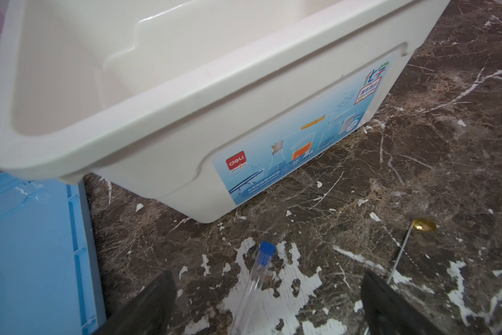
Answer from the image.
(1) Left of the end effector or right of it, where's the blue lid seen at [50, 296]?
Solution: Left
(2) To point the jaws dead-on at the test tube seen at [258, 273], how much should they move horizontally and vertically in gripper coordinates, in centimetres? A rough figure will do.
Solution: 1 cm to the left / 9 cm down
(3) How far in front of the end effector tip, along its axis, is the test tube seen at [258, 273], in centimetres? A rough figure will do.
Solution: 7 cm
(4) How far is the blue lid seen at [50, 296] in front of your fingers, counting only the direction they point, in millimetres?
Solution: 65 mm
